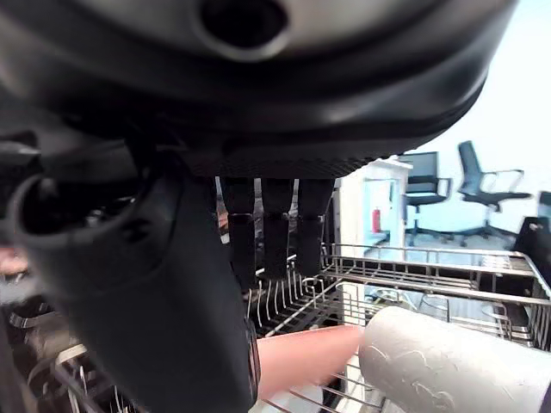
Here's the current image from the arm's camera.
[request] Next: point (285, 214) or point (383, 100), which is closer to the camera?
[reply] Point (383, 100).
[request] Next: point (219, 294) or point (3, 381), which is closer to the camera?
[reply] Point (219, 294).
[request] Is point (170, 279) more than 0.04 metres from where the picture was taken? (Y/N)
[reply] Y.
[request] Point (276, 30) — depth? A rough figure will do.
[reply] 0.04 metres.
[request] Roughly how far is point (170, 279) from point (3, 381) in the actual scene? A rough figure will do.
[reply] 0.20 metres.
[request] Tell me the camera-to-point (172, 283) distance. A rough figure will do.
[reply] 0.05 metres.
